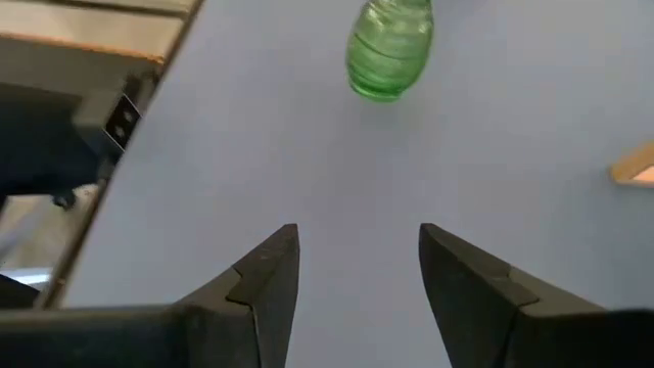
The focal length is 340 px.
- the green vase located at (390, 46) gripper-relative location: 2 inches to the right, 3 inches up, 8 inches forward
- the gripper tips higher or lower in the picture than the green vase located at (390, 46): lower
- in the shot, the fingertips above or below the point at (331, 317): above
